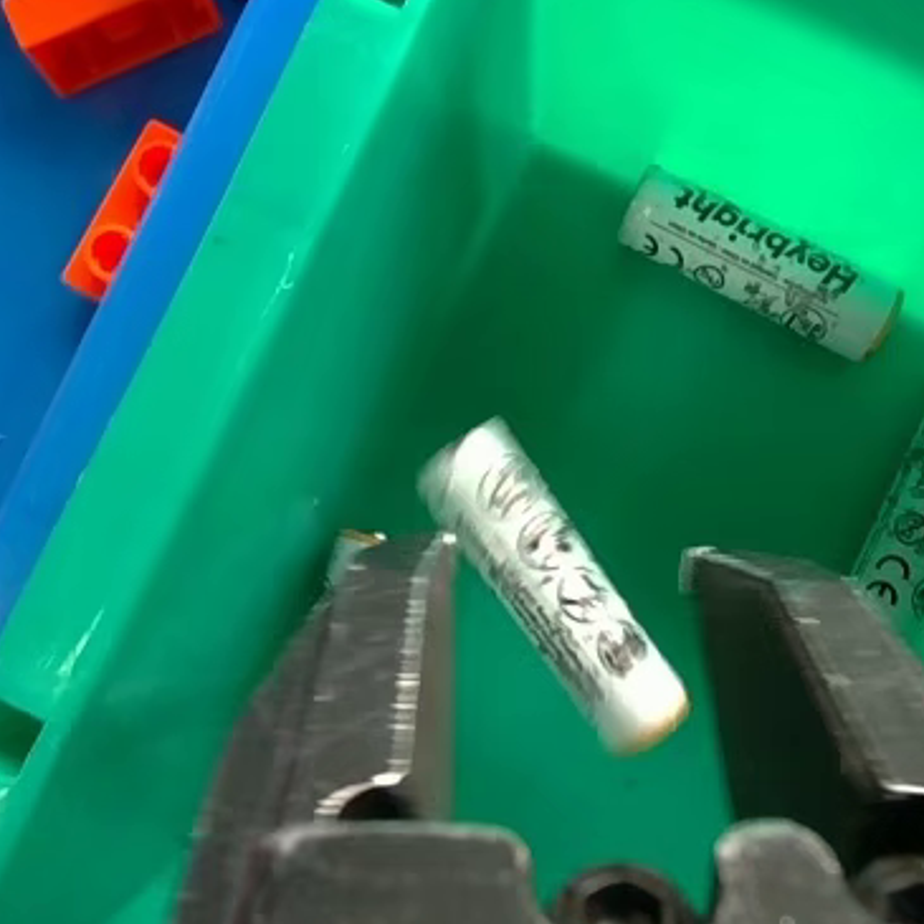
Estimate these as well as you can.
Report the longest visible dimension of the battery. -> In real life, the battery is about 4.8 cm long.
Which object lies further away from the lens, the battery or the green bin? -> Of the battery and the green bin, the more remote from the camera is the green bin.
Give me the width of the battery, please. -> From the image, the width of the battery is estimated at 1.4 cm.
